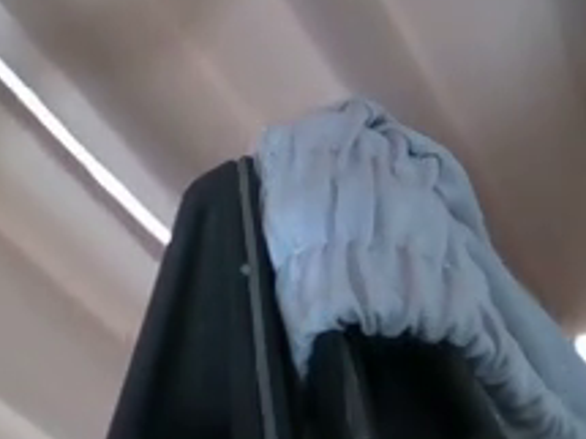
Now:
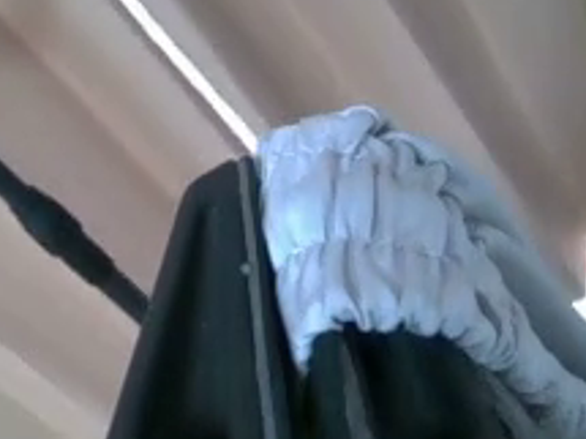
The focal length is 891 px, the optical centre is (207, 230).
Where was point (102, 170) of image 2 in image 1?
[46, 332]
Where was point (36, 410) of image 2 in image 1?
out of view
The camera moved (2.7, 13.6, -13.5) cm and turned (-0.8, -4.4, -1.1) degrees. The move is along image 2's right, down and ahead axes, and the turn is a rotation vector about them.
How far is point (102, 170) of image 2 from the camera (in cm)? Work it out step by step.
Match in image 1: (46, 332)
Lens distortion: small
Corrected for the turn = (46, 332) rotated by (0.8, 4.4, 1.1) degrees = (114, 316)
Parallax in y = 316 - 170 = 146 px
Pixels from centre = 316 - 230 = 86 px
Depth = (focal length * move down - pixels from centre * move ahead) / parallax = (891 * 13.6 - 86 * (-13.5)) / 146 = (12117.6 - (-1161)) / 146 = 13278.6 / 146 = 90.9 cm
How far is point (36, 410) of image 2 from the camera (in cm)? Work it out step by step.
Match in image 1: out of view, so can't triangulate
Depth by eye ~ 112.3 cm
